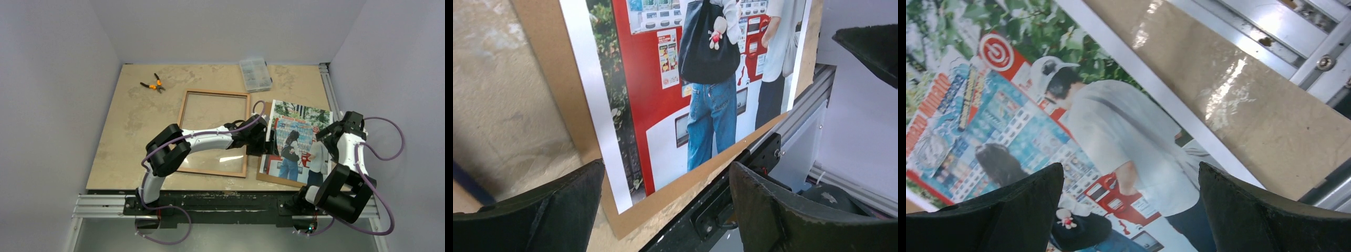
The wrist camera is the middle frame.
Query: Compute the lateral displacement of the board at (558, 94) from the center of the fingertips. In inches, please. Return JSON. Count right as positive.
Result: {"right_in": -2.6}
Query: How far in front of the tool tip does the board at (558, 94) sit along the approach axis, ignoring sideways offset in inches? Return JSON.
Result: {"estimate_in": 1.0}
